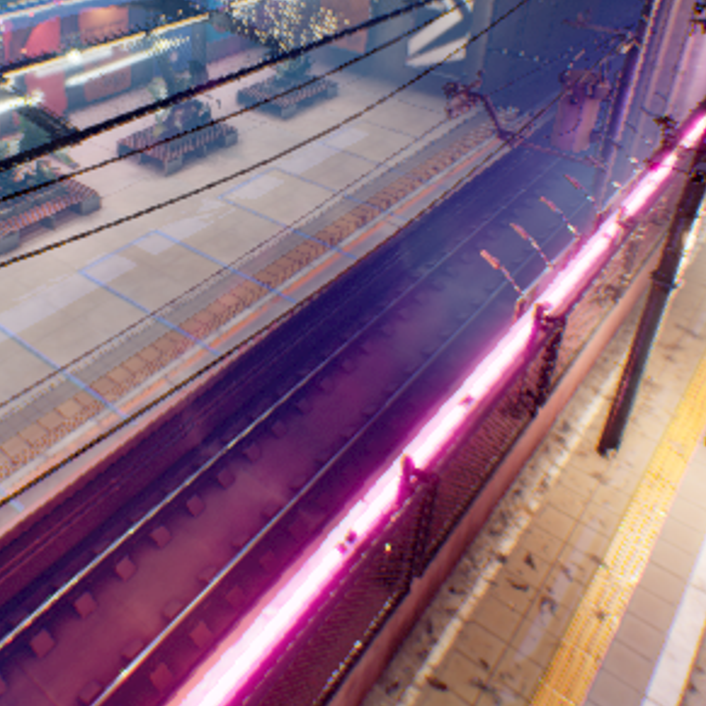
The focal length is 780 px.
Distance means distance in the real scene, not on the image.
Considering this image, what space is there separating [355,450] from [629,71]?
10.3 meters

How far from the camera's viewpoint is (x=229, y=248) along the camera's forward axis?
23079mm

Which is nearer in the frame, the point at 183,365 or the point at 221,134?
the point at 183,365

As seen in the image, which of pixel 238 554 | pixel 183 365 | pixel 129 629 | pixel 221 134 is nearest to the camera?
pixel 129 629

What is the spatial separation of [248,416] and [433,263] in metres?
9.09

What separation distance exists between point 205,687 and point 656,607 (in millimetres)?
4241

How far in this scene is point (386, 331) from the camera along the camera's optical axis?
74.8ft

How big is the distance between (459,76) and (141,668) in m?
26.4

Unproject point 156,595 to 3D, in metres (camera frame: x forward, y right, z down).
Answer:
(15.84, -3.91, 4.54)

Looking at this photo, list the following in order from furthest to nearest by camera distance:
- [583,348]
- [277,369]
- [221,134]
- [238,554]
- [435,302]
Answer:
[221,134] → [435,302] → [277,369] → [238,554] → [583,348]

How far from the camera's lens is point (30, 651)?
14638mm

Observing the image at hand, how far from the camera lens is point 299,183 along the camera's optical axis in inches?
1053

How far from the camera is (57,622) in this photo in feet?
49.6

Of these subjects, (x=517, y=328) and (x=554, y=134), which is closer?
(x=517, y=328)

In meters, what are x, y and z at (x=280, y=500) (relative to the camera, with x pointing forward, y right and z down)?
(17.94, -1.72, 3.07)

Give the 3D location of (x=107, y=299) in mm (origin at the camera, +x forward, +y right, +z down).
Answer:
(20518, -6695, -1461)

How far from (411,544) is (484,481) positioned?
1.48 metres

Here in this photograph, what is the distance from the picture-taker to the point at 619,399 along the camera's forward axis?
9.18 meters

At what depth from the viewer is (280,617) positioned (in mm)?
6736

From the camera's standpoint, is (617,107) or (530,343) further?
(617,107)

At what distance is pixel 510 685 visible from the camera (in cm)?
753

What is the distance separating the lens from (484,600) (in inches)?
319

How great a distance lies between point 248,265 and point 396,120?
12.7 metres
